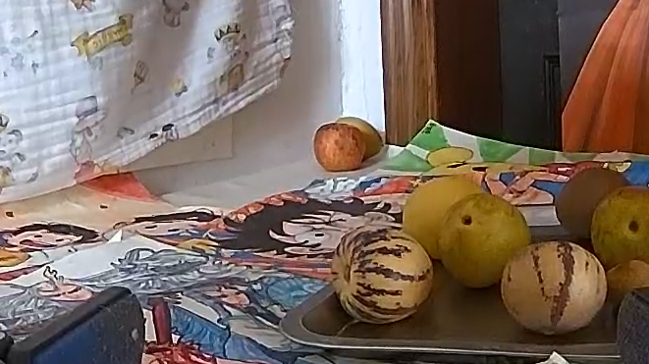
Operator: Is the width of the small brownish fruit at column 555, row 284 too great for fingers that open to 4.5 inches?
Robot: No
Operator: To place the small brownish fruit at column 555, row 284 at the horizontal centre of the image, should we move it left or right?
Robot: left
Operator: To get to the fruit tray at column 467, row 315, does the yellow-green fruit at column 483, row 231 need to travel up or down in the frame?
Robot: down
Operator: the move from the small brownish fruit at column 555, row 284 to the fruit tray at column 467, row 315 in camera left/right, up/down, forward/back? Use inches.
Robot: 1.3 to the left, 1.1 down, 2.1 forward
